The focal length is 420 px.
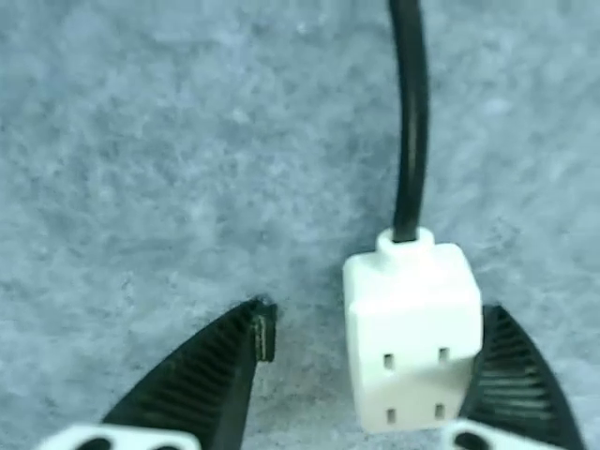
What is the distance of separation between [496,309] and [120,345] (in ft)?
0.367

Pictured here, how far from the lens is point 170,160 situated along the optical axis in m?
0.102

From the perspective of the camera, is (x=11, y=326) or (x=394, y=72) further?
(x=11, y=326)

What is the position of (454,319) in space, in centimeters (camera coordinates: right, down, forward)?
(3.2, 2.2, 9.8)

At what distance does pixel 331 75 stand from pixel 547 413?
0.262ft

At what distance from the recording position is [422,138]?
0.278 ft

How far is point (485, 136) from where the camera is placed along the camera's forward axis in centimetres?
9.5

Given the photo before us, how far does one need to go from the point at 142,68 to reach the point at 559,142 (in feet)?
0.304

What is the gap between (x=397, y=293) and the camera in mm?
98

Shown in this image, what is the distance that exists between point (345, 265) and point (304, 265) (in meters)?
0.012

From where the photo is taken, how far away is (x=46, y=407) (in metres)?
0.149

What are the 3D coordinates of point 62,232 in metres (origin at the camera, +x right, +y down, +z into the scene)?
(-0.067, 0.002, 0.113)

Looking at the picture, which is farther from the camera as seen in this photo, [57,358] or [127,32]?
[57,358]

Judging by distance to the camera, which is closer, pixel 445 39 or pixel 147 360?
pixel 445 39

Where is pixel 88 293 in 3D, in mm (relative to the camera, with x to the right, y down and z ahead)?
(-65, 20, 123)

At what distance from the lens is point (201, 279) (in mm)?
118

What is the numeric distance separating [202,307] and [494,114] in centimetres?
9.1

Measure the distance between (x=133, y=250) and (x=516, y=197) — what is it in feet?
0.325

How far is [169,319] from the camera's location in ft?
0.414

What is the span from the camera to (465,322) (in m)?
0.098

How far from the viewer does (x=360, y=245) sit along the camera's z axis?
11.0 centimetres
